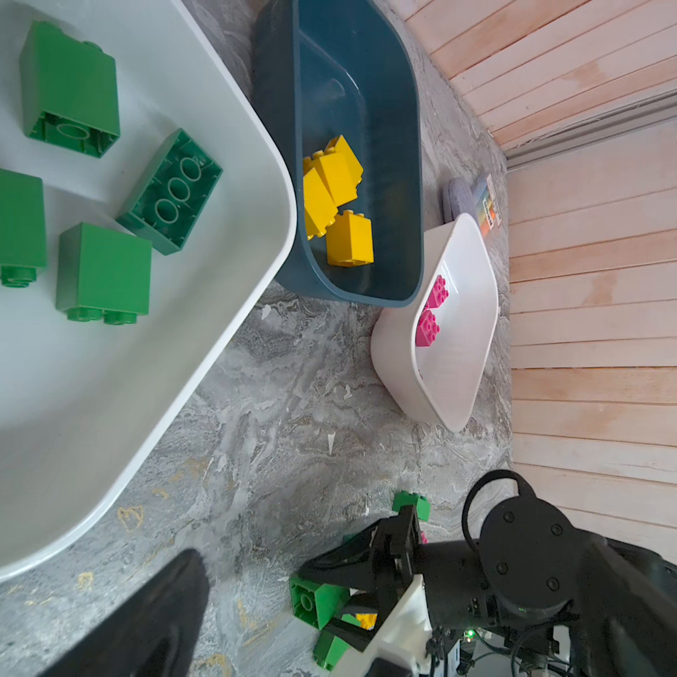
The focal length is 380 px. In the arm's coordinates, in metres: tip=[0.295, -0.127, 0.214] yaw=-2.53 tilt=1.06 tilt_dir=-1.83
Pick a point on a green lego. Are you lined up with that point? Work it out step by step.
Green lego: at (69, 74)
Where the gripper would land if lowered vertically: (95, 477)
Offset right in the image ≈ -0.037 m
Offset up in the image ≈ 0.184 m
Image right, in the arm's axes = (cos(yaw), sin(yaw)) = (cos(-2.53), sin(-2.53)) = (-0.819, -0.574)
Image up, in the arm's axes = (-sin(yaw), cos(yaw)) = (0.574, -0.819)
Move = offset right · image right + offset up · image up = -0.037 · (-0.819, -0.574) + 0.184 · (0.574, -0.819) = (0.136, -0.129) m
Target = tip + move = (0.295, -0.127) + (0.136, -0.129) = (0.431, -0.256) m
Distance to move = √(0.136² + (-0.129)²) = 0.187 m
Lined up (within 0.02 m)? 0.187 ≥ 0.02, so no
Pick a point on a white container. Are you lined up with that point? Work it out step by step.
White container: at (20, 407)
Where the gripper would land if lowered vertically: (95, 477)
Offset right in the image ≈ -0.034 m
Offset up in the image ≈ 0.036 m
Image right, in the arm's axes = (cos(yaw), sin(yaw)) = (cos(-2.53), sin(-2.53)) = (-0.819, -0.574)
Image up, in the arm's axes = (-sin(yaw), cos(yaw)) = (0.574, -0.819)
Move = offset right · image right + offset up · image up = -0.034 · (-0.819, -0.574) + 0.036 · (0.574, -0.819) = (0.049, -0.010) m
Target = tip + move = (0.295, -0.127) + (0.049, -0.010) = (0.344, -0.137) m
Distance to move = √(0.049² + (-0.010)²) = 0.050 m
Lined up (within 0.02 m)? 0.050 ≥ 0.02, so no
